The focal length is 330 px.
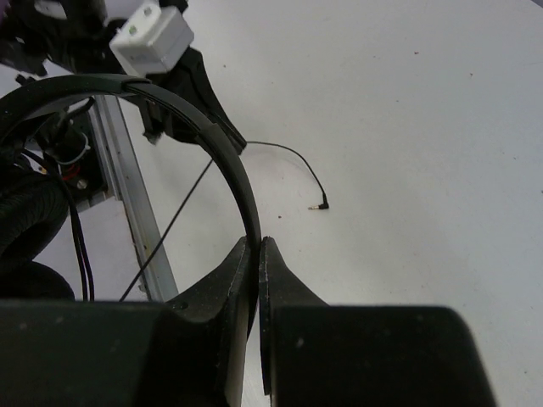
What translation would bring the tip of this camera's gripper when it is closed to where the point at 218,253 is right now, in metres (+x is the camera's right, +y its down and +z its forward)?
(-0.068, 0.045, 0.314)

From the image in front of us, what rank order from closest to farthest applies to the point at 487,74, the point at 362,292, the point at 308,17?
the point at 362,292, the point at 487,74, the point at 308,17

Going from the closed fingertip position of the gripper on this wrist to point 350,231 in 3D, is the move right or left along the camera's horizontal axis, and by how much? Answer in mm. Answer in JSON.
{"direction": "right", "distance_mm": 111}

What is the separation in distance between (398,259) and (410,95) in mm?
262

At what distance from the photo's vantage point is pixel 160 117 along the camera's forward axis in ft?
1.067

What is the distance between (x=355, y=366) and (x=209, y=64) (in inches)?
26.32

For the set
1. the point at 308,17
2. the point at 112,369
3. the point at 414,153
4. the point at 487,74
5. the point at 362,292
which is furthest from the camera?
the point at 308,17

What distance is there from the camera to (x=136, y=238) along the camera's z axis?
0.497 metres

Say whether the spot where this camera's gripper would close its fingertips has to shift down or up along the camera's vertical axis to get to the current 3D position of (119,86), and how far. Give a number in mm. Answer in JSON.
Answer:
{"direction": "up", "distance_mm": 61}

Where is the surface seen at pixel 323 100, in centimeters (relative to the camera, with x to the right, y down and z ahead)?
(8.4, -17.5, 53.6)

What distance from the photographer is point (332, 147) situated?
0.497m

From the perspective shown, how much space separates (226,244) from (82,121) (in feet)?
1.277

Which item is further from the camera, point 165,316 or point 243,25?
point 243,25

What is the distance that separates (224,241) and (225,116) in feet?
0.609

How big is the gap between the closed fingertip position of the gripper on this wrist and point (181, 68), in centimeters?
21.4

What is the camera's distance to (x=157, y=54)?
23.7 centimetres

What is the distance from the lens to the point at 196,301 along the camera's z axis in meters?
0.077

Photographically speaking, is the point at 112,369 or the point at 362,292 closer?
the point at 112,369

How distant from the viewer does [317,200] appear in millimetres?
468

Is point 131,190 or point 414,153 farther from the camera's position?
point 131,190

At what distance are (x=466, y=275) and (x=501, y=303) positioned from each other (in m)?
0.045

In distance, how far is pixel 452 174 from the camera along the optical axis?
44.6cm

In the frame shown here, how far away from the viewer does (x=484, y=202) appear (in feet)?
1.387

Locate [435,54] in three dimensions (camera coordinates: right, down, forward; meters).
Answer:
(0.265, -0.249, 0.531)

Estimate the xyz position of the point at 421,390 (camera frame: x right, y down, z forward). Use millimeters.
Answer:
(13, 16, 29)

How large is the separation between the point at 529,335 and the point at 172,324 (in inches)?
17.66

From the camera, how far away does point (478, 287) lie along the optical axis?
1.262 feet
